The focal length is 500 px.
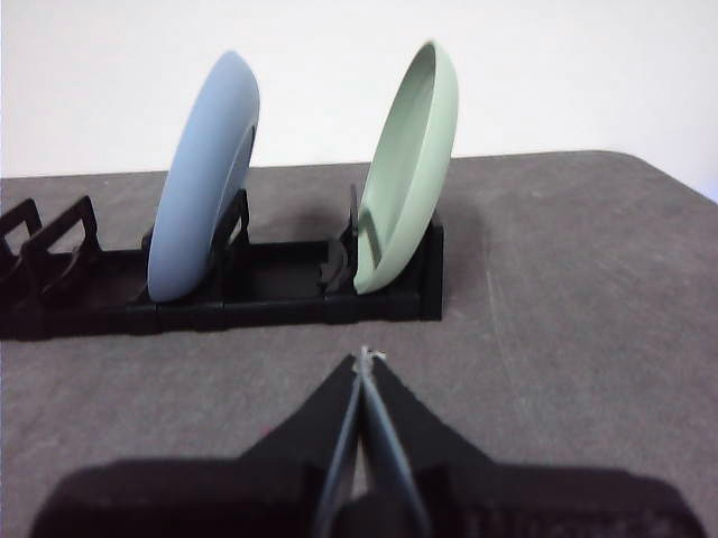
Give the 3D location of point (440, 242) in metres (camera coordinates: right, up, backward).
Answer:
(0.052, 0.018, -0.363)

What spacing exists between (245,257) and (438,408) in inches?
9.57

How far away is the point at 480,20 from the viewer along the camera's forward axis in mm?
670

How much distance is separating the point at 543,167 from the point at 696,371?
426mm

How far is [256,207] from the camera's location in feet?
1.999

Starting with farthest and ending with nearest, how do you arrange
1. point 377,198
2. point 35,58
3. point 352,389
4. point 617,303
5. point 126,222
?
point 35,58 → point 126,222 → point 377,198 → point 617,303 → point 352,389

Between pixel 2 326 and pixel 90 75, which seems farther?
pixel 90 75

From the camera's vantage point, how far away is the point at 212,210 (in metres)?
0.335

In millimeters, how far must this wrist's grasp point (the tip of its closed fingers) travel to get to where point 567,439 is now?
203

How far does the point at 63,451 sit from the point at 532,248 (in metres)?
0.410

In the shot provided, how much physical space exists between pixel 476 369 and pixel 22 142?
71.5cm

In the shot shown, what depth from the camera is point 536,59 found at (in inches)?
27.42

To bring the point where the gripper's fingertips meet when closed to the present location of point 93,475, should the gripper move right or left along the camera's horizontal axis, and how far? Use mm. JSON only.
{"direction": "left", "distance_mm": 30}

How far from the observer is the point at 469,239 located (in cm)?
51.6

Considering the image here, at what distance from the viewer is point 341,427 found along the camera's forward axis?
9.0cm

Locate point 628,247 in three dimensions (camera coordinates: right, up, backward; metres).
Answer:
(0.250, 0.019, -0.488)

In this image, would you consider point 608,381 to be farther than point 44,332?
No

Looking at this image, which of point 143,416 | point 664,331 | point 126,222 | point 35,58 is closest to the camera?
point 143,416

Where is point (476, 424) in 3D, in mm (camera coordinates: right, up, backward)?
(64, -93, -300)

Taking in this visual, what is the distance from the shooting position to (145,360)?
362mm

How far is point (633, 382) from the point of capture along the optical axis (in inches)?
12.83

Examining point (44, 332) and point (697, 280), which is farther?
point (697, 280)

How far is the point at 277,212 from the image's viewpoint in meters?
0.597

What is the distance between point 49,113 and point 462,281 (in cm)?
62.1

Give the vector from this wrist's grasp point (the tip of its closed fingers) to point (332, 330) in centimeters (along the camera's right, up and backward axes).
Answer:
(-2.7, -2.2, -25.3)

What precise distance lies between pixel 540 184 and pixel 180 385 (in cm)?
49.7

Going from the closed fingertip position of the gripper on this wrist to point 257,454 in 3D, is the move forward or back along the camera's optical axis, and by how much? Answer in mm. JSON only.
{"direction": "back", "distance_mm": 54}
